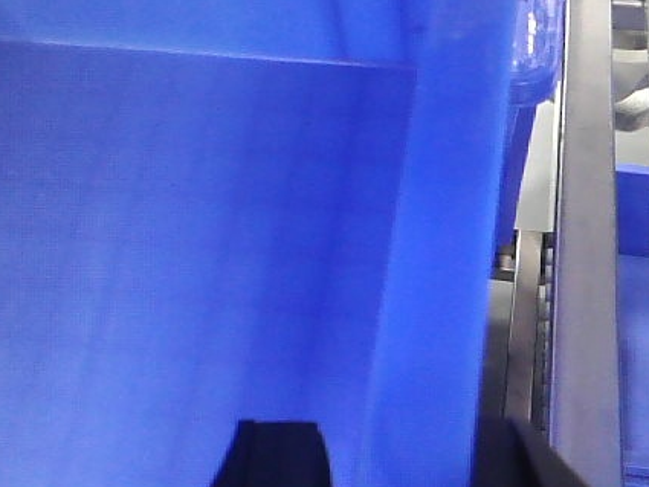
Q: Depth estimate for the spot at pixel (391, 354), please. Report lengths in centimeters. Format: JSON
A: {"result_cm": 11.3}
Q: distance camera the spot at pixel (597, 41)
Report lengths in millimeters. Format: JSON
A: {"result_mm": 589}
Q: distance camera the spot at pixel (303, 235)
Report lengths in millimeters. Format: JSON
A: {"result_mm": 301}
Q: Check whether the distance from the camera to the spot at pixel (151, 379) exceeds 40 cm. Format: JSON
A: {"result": false}
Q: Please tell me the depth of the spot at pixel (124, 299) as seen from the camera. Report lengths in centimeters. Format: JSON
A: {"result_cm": 29.4}
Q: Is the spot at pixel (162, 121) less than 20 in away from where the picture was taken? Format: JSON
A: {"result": true}
